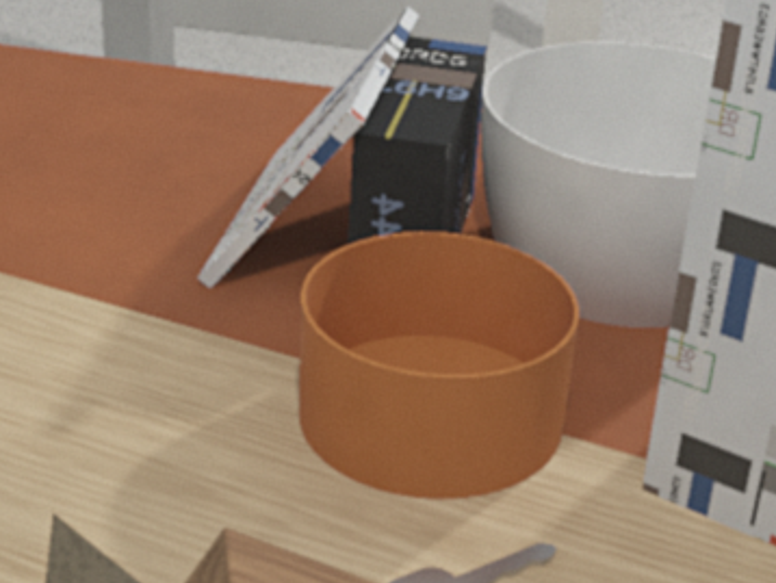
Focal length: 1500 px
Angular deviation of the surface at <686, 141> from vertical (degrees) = 11
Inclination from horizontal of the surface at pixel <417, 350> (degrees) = 0
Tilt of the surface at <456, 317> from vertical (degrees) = 0
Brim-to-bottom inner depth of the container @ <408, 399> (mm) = 40
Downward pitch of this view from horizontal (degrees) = 31
